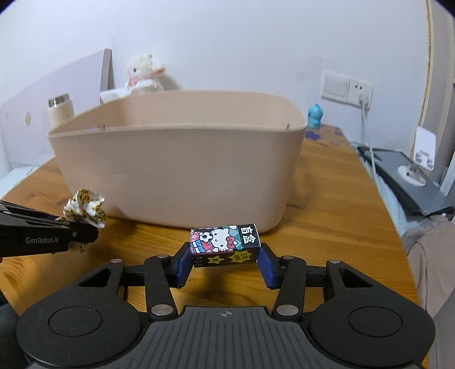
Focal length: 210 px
Question: Which of the two, the small cartoon-printed box located at (226, 245) or the beige plastic basket located at (187, 159), is physically smaller?
Answer: The small cartoon-printed box.

Question: in this photo, which way does the blue figurine have to slide to end up at the small cartoon-printed box located at (226, 245): right or left?
Answer: Left.

Question: Which direction in the image, down or up, should the beige plastic basket located at (187, 159) be moved toward the small cartoon-printed box located at (226, 245)?
Answer: Down.

